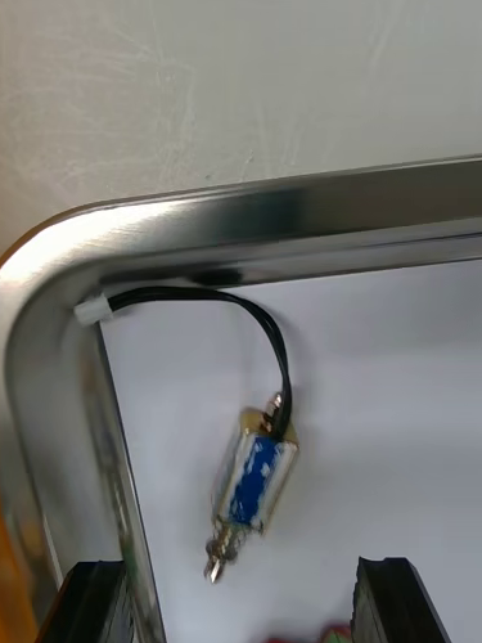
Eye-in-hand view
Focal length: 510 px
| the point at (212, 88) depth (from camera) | 0.12 m. |
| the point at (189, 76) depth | 0.12 m. |
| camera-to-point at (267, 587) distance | 0.15 m. |
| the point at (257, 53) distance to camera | 0.12 m. |
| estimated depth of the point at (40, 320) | 0.11 m. |
